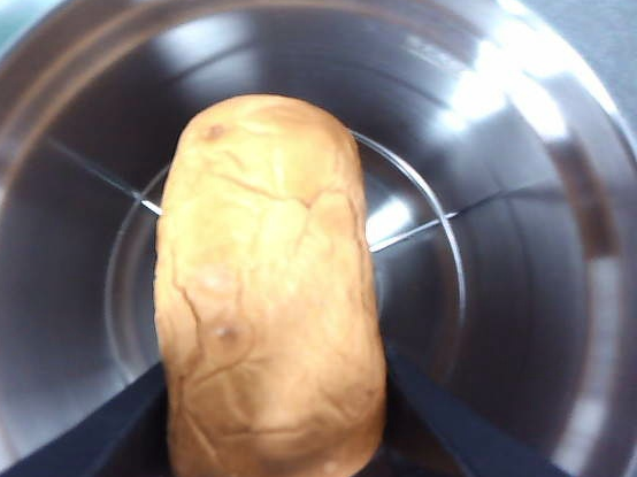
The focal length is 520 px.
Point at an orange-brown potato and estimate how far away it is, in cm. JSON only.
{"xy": [269, 304], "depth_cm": 9.1}
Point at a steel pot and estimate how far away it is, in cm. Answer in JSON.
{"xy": [17, 315], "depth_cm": 13.1}
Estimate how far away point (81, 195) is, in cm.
14.3
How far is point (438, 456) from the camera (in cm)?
8.2
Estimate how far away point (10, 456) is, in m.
0.119
